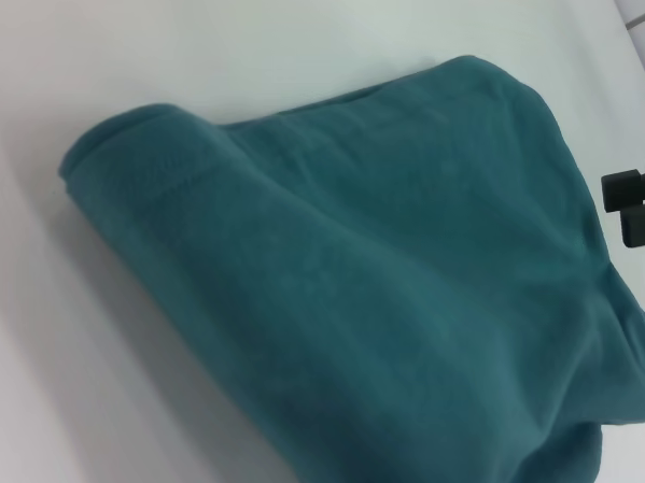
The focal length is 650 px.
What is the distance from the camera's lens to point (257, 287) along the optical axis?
0.599 ft

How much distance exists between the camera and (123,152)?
0.18m

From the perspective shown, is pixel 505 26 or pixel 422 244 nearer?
pixel 422 244

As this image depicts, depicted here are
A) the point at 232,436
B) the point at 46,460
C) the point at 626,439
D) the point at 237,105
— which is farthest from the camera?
the point at 626,439

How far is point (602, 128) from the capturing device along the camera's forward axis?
53.6cm

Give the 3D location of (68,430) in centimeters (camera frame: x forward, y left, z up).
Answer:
(17.4, 6.7, -5.0)

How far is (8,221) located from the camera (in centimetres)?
18.1

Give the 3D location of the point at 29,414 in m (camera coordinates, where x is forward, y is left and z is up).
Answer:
(0.169, 0.075, -0.044)

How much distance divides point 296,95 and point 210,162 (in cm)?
10.6

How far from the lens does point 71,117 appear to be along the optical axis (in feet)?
0.67

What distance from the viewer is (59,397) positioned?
0.574 ft

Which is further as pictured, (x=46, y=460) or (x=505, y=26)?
(x=505, y=26)

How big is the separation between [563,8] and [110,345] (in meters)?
0.52

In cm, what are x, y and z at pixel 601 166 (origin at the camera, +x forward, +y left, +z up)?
(50.7, -21.3, 5.8)

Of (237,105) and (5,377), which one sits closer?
(5,377)

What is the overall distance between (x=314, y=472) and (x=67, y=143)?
0.403ft

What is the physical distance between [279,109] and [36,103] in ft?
0.33

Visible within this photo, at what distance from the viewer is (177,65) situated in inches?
9.54

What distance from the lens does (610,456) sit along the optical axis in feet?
1.22

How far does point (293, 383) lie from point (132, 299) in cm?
5.6

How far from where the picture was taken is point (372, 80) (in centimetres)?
32.8

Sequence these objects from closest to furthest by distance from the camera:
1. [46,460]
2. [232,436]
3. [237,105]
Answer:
[46,460]
[232,436]
[237,105]

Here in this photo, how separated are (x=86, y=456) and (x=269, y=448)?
0.06m
